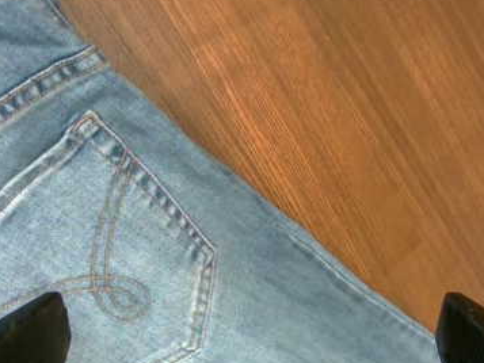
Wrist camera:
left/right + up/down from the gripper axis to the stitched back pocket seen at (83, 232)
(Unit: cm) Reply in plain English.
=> Aligning the claw with the stitched back pocket seen at (83, 232) in the gripper's frame takes 10.4 cm left and 8.3 cm down.
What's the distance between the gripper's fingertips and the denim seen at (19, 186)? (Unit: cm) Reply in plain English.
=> Something like 20.8 cm.
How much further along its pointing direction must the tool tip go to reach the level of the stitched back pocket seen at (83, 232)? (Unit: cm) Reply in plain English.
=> Something like 14.6 cm.
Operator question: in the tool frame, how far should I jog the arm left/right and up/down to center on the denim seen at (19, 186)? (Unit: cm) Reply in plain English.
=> To line the gripper up with the denim seen at (19, 186) in its own frame, it should move 13.6 cm left and 5.2 cm down.
